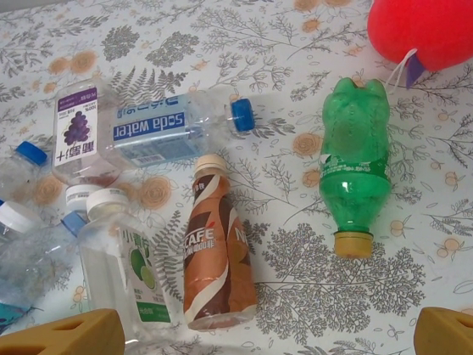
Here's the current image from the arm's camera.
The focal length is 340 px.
**Using only one horizontal arrow key, which one, left or right, walks a crosshair from the brown-labelled bottle near column 219, row 301 onto the red plush toy?
A. left
B. right**
B

**Which direction, left or right, would the green bottle near column 355, row 183 need to go to end up on the other side of the red plush toy as seen by the camera?
A. right
B. left**
A

**To set a cup at the far left of the pair in the image, next to which object should it go, the brown-labelled bottle near column 219, row 301 or the green bottle near column 355, row 183?
A. the brown-labelled bottle
B. the green bottle**
A

**If you cropped rows off the top of the photo one at a time, which of the red plush toy or the green bottle near column 355, row 183 would disappear first?
A. the red plush toy
B. the green bottle**
A

